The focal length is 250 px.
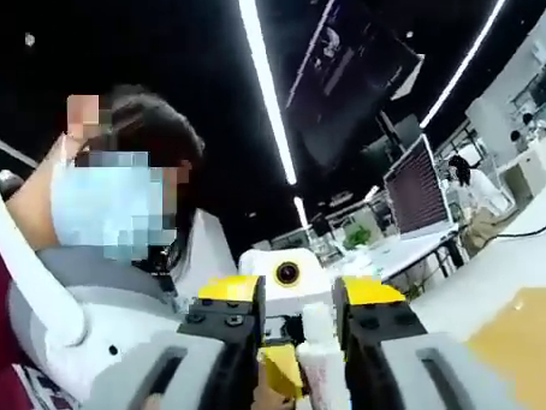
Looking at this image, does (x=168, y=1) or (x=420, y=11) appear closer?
(x=168, y=1)

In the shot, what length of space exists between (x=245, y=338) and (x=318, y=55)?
0.908m

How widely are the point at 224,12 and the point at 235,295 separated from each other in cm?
239.5

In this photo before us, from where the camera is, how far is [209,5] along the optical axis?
1.620m

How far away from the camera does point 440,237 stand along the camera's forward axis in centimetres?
50.4

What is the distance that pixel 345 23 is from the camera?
59.7 cm

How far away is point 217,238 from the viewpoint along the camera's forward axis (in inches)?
180.28

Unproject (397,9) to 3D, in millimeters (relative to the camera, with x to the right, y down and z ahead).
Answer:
(1426, -2250, 2026)

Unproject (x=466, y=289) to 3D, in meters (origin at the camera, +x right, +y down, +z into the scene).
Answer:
(0.400, 0.198, 0.405)

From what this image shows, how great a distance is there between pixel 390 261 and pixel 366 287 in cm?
60.1

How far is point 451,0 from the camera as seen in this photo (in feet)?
5.999

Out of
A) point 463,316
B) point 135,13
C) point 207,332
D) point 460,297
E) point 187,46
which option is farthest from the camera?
point 187,46

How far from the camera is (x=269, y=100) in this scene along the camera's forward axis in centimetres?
256.0

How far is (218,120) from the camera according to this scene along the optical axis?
119.60 inches

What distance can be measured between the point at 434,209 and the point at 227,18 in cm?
223.5

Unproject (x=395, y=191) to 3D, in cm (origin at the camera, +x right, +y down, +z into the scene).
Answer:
(42.9, -3.9, 82.3)

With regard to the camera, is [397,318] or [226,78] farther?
[226,78]

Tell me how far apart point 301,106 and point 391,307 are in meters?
1.014

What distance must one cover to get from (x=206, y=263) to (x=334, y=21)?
416.3 cm

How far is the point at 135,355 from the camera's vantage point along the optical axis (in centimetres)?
5.4

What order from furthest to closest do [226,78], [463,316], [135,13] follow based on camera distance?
1. [226,78]
2. [135,13]
3. [463,316]

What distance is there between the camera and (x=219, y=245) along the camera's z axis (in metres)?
4.523
